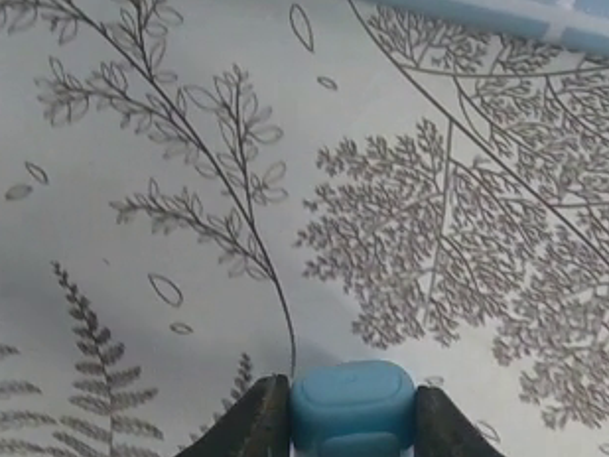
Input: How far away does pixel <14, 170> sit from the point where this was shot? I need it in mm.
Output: Around 155 mm
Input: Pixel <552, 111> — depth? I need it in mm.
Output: Around 159 mm
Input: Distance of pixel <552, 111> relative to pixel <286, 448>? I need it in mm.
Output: Around 87 mm
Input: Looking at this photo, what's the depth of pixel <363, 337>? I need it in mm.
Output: Around 169 mm
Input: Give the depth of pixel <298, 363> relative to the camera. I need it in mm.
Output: Around 169 mm
